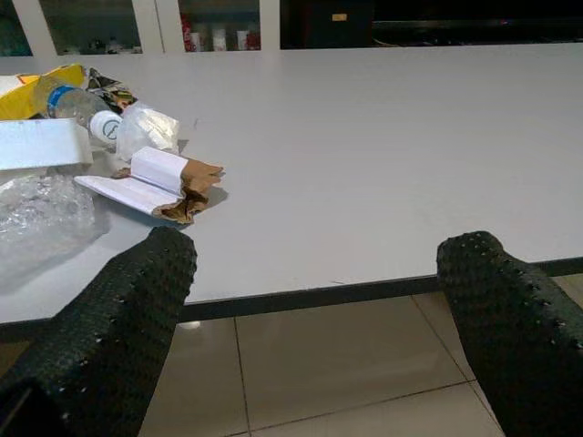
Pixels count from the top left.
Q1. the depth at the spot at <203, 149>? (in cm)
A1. 36.1 centimetres

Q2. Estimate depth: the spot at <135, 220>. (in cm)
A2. 26.2 centimetres

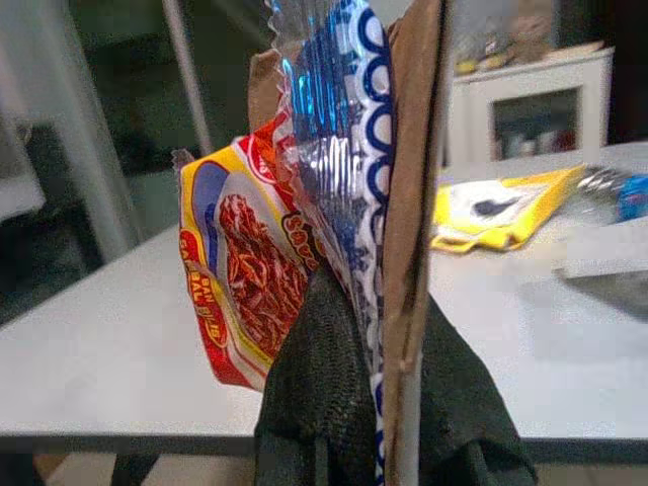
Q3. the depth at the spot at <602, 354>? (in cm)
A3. 23.7 centimetres

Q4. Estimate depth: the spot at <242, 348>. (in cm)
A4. 15.3 centimetres

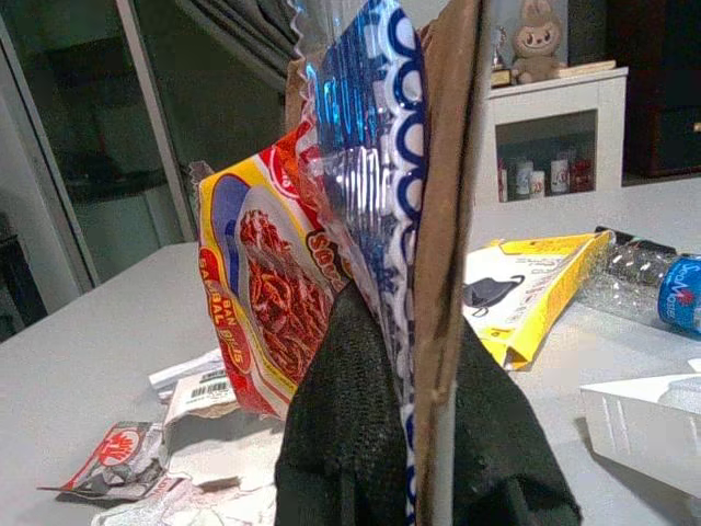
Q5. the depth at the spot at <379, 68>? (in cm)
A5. 6.6 centimetres

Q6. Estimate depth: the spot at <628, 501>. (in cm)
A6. 19.3 centimetres

